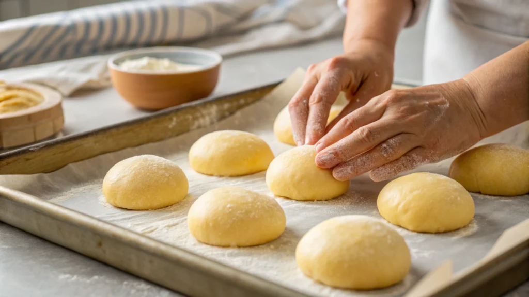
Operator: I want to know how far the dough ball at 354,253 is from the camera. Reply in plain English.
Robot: About 64.1 cm from the camera.
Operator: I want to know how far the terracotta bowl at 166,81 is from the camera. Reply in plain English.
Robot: About 98.6 cm from the camera.
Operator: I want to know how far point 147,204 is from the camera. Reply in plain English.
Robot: About 76.1 cm from the camera.
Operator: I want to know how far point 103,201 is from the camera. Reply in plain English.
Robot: About 78.0 cm from the camera.
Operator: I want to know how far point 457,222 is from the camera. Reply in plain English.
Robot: About 71.9 cm from the camera.
